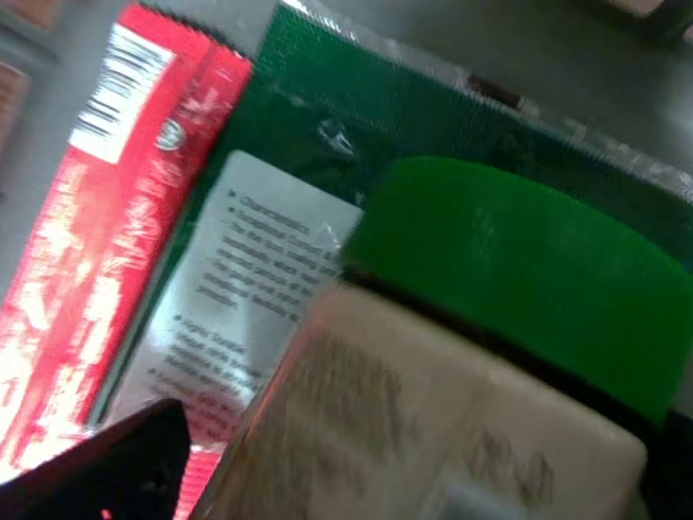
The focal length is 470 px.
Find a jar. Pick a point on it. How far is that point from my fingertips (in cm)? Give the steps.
Where the fingertips would meet: at (400, 426), depth ≈ 9.5 cm
Jar: at (503, 289), depth ≈ 7.0 cm
Ahead = object depth − fingertip depth = 7.0 − 9.5 = -2.5 cm
Right of the fingertips ≈ 1.6 cm
Down from the fingertips ≈ -2.9 cm
Straight-line distance = √(ahead² + right² + down²) = √((-2.5)² + 1.6² + (-2.9)²) = 4.1 cm
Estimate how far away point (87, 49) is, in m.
0.114
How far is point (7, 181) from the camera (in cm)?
11.3
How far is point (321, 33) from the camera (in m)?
0.120
